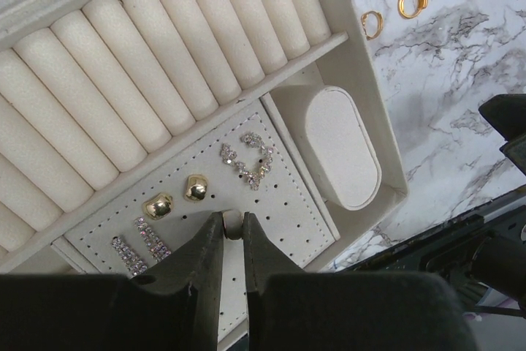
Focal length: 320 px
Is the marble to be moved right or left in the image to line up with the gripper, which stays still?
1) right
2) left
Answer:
2
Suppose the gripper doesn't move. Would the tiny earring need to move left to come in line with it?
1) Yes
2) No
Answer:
2
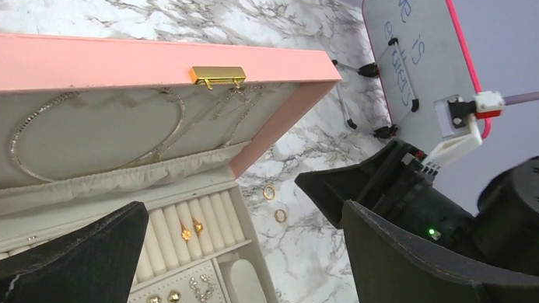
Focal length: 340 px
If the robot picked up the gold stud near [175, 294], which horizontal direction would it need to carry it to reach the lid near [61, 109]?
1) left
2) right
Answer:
1
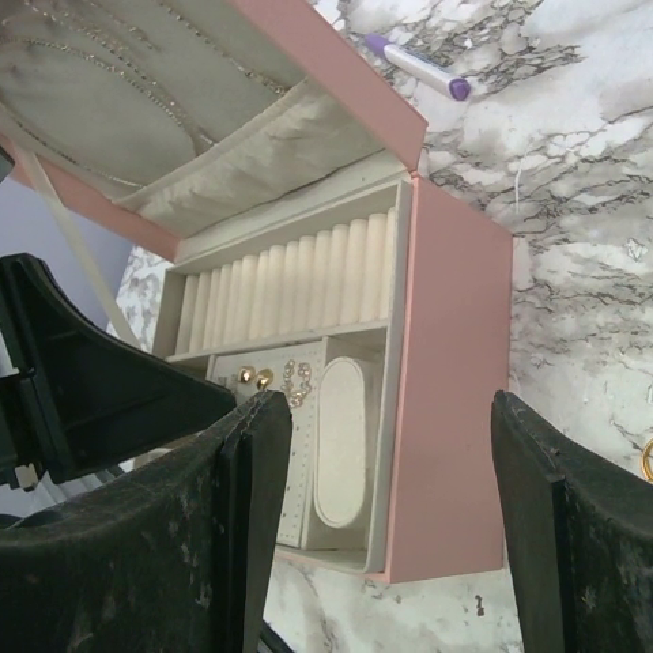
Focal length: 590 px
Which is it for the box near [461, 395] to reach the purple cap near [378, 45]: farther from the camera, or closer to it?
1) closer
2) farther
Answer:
2
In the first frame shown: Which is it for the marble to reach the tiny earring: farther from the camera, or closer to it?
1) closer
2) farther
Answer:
1
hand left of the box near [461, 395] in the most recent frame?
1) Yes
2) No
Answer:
1
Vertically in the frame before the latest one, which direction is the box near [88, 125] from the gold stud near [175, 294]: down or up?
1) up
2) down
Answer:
1
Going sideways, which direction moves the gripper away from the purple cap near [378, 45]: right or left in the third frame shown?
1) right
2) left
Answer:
1
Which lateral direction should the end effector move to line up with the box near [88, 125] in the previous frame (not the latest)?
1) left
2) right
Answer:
1
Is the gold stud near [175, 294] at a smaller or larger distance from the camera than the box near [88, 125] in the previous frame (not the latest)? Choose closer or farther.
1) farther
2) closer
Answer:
1
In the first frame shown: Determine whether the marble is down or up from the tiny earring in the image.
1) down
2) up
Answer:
2
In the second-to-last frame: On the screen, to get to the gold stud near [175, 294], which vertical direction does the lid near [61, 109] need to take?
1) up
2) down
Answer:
2
